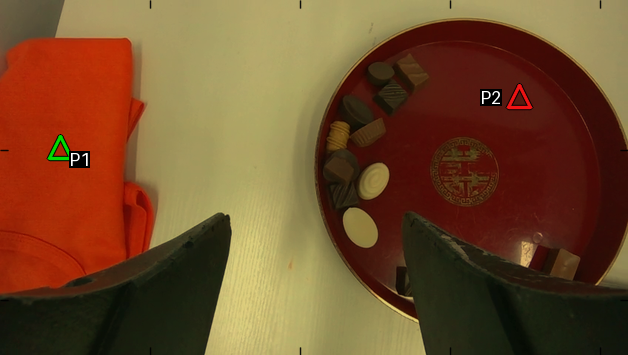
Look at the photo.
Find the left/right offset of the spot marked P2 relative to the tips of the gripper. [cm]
right 21.3
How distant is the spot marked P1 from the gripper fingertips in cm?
28.7
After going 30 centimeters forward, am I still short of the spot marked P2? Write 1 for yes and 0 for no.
0
